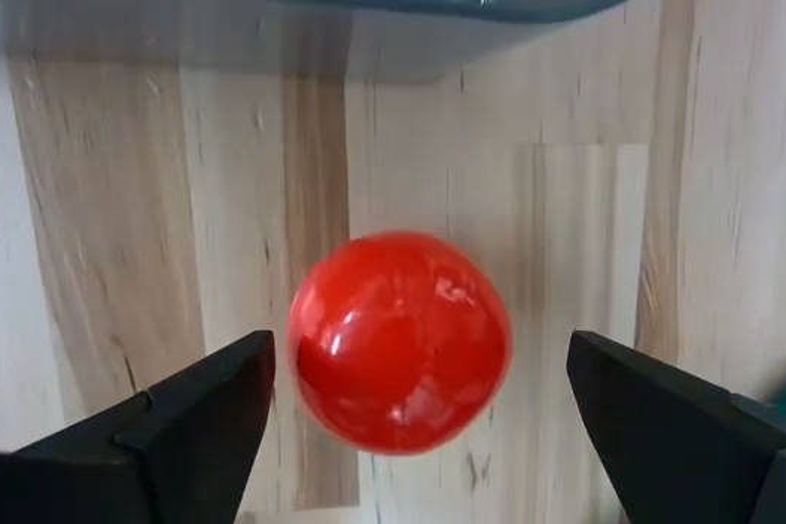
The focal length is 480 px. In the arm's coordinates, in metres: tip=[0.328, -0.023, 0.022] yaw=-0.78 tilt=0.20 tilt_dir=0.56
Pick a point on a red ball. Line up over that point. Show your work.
Red ball: pixel (401, 344)
Going straight down, the gripper lands at: (433, 356)
Error right in the image ≈ -0.007 m
Error up in the image ≈ 0.004 m
Image right, in the arm's axes = (cos(yaw), sin(yaw)) = (cos(-0.78), sin(-0.78)) = (0.711, -0.703)
Image up, in the arm's axes = (-sin(yaw), cos(yaw)) = (0.703, 0.711)
Move = error right × image right + error up × image up = -0.007 × (0.711, -0.703) + 0.004 × (0.703, 0.711) = (-0.002, 0.008) m
Target = tip + move = (0.328, -0.023) + (-0.002, 0.008) = (0.326, -0.015) m
Distance to move = √((-0.002)² + 0.008²) = 0.008 m
Lined up before moving (within 0.02 m)? 0.008 < 0.02, so yes
